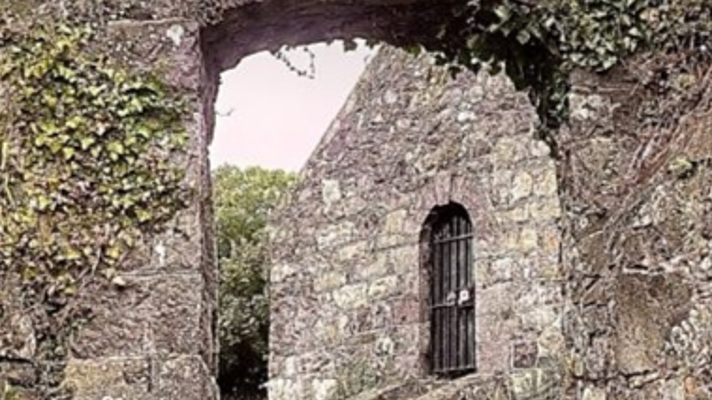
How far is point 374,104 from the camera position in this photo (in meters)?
13.5

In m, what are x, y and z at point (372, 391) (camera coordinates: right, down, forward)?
(0.16, 1.84, 12.26)

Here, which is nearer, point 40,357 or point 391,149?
point 40,357

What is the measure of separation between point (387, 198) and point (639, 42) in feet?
25.7

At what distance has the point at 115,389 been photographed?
4.92 metres

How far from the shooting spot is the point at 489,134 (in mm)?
12256

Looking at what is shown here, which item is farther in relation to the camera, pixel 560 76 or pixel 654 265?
pixel 560 76

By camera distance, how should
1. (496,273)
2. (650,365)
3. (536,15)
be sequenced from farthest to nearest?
(496,273), (536,15), (650,365)

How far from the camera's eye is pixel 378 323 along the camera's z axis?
12.8m

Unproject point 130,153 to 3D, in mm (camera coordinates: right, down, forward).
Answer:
(-918, -194, 5163)

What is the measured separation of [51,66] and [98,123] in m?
0.32

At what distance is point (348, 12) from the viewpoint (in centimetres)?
564

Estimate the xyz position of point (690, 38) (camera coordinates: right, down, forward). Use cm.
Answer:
(126, -61, 511)

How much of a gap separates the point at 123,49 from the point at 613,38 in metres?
1.96

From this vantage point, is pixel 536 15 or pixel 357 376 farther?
pixel 357 376

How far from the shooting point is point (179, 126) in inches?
205

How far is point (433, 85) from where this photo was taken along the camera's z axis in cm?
1284

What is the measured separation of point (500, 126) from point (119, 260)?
7.53 meters

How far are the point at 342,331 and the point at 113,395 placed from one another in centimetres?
824

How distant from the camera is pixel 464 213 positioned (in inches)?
491

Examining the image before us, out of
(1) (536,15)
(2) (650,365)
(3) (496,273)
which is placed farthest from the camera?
(3) (496,273)

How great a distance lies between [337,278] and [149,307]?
329 inches

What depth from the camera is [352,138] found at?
1356 cm
